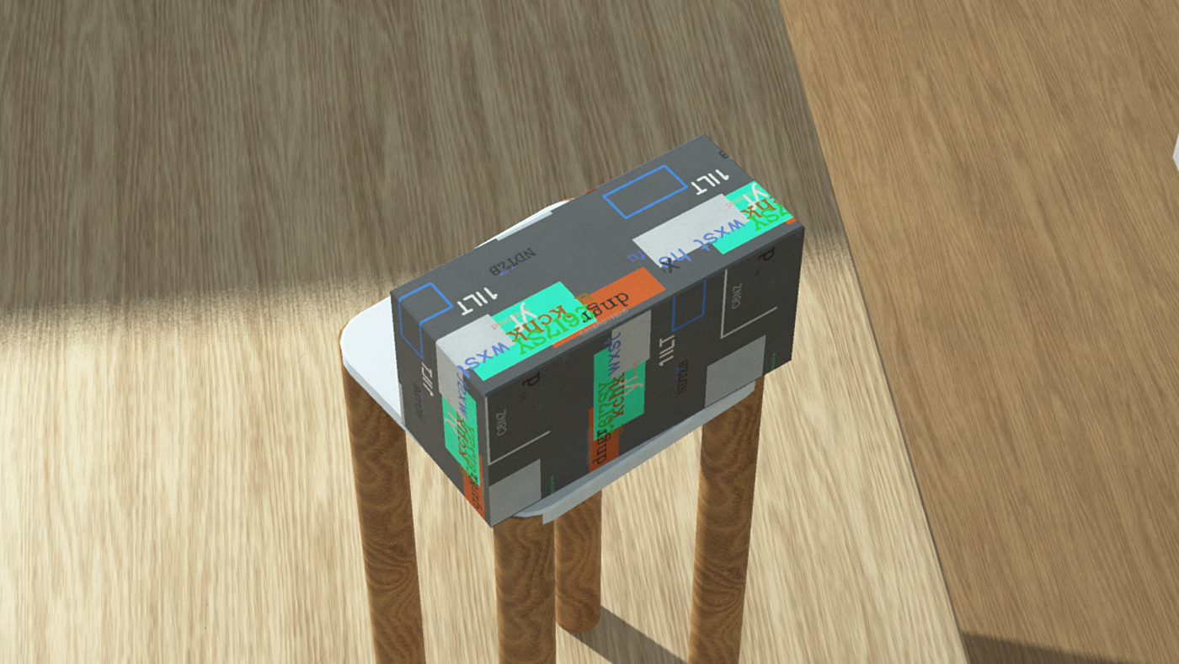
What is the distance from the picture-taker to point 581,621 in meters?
1.036

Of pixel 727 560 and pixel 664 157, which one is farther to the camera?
pixel 727 560

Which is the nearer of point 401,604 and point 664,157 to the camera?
point 664,157

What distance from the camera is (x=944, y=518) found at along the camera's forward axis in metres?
2.176

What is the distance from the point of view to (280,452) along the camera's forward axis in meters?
1.111

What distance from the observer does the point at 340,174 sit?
1236mm

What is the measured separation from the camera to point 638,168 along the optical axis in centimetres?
77.9

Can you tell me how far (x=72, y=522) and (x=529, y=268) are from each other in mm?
415

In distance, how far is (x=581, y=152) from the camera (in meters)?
1.248

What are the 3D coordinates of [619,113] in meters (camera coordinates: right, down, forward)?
(0.016, -0.119, 1.268)

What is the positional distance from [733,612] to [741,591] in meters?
0.011

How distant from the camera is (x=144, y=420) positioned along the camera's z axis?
3.686 feet

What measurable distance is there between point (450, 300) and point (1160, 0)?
2.085 meters

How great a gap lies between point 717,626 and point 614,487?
0.189m

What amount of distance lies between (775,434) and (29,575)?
35.4 centimetres

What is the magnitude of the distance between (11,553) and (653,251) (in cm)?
44.6

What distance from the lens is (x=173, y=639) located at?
40.94 inches

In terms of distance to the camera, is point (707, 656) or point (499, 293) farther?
point (707, 656)

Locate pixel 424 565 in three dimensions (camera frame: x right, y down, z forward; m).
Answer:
(-0.076, 0.107, 1.067)

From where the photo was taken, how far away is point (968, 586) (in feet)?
6.969

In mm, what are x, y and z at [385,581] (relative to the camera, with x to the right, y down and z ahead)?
(-80, 98, 912)
